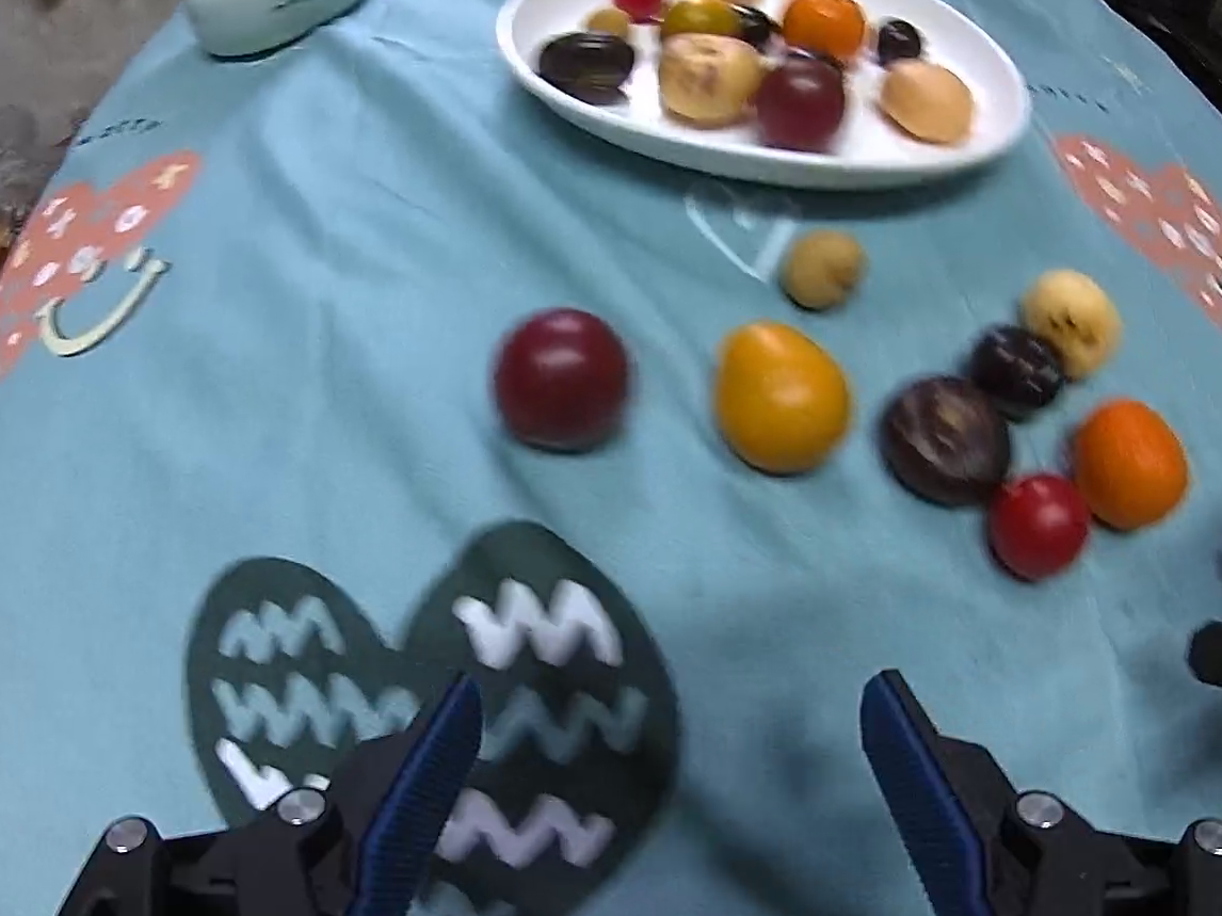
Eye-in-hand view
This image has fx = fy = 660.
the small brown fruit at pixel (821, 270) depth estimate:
197mm
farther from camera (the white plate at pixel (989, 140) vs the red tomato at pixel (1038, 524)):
the white plate
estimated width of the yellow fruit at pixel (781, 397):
41mm
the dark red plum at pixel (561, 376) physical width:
36mm
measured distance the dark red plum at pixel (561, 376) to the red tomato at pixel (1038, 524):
134mm
